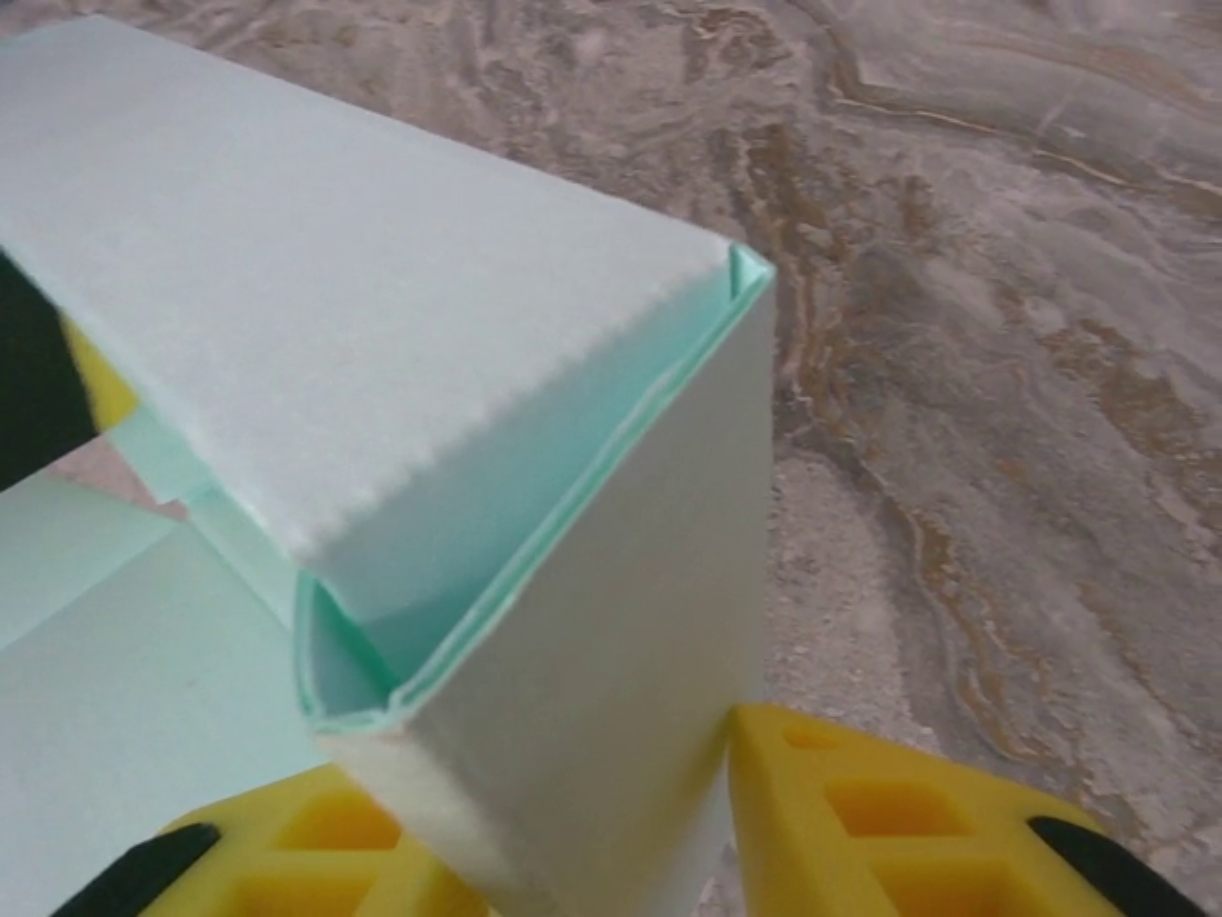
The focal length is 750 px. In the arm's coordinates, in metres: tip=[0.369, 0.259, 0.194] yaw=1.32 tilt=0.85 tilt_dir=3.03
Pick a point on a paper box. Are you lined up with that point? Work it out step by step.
Paper box: pixel (451, 386)
Going straight down, the gripper lands at: (622, 741)
Offset right in the picture ≈ -0.004 m
Offset up in the picture ≈ 0.025 m
Picture right, in the arm's axes = (cos(yaw), sin(yaw)) = (cos(1.32), sin(1.32)) = (0.248, 0.969)
Picture up, in the arm's axes = (-sin(yaw), cos(yaw)) = (-0.969, 0.248)
Move = offset right × picture right + offset up × picture up = -0.004 × (0.248, 0.969) + 0.025 × (-0.969, 0.248) = (-0.025, 0.002) m
Target = tip + move = (0.369, 0.259) + (-0.025, 0.002) = (0.344, 0.261) m
Length of the move = √((-0.025)² + 0.002²) = 0.025 m
Lined up (within 0.02 m)? 0.025 ≥ 0.02, so no
